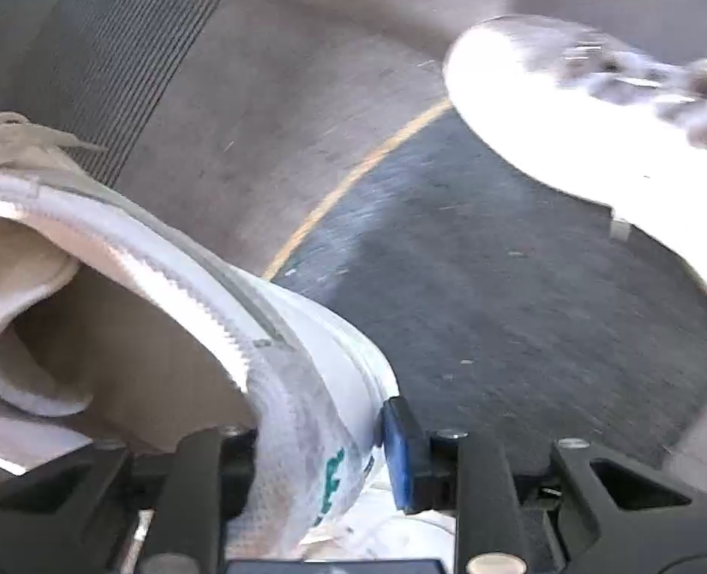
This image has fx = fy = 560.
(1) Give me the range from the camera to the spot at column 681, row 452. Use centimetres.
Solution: 28.1
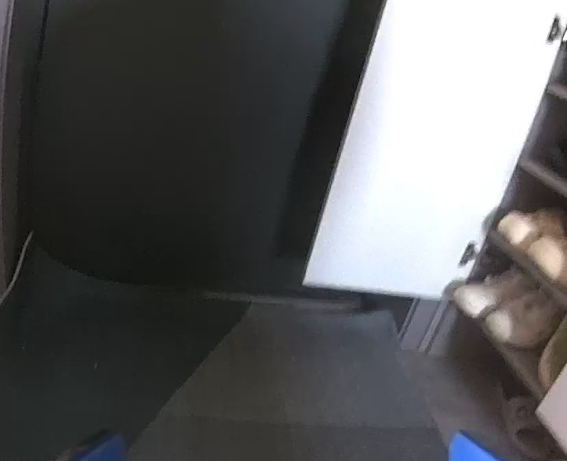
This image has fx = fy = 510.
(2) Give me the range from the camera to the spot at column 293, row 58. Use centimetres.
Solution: 104.3
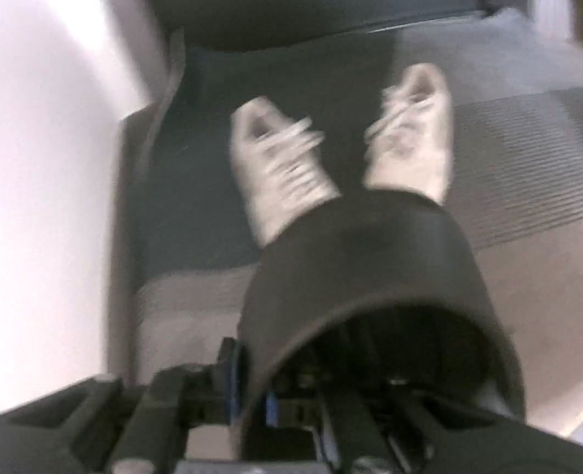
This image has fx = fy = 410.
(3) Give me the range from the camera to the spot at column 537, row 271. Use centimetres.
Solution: 41.7
